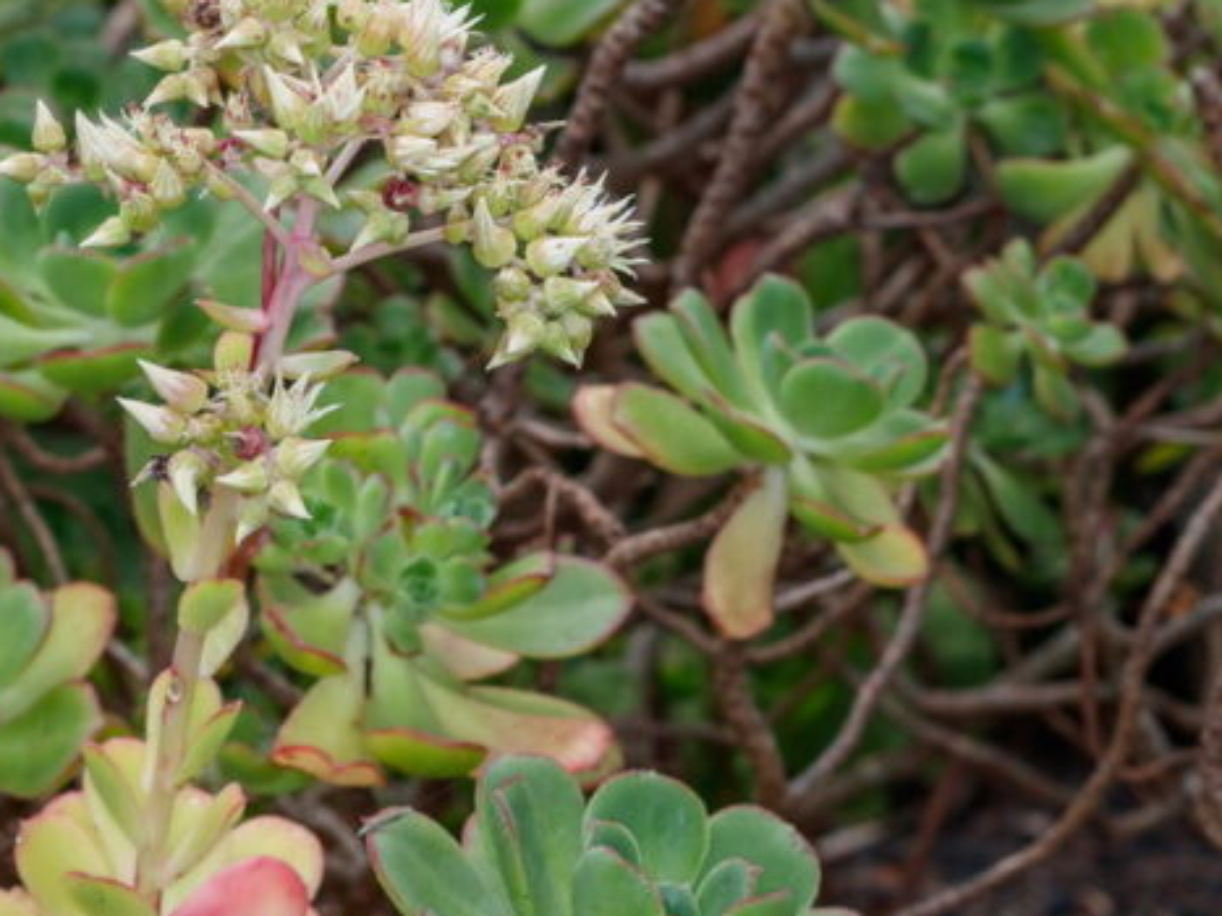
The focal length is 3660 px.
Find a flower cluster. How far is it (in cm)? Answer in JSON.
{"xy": [349, 137], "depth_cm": 69.5}
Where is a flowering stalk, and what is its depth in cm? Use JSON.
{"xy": [239, 456], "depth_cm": 69.4}
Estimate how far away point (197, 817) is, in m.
0.755
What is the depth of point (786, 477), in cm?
85.8
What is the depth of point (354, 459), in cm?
81.5
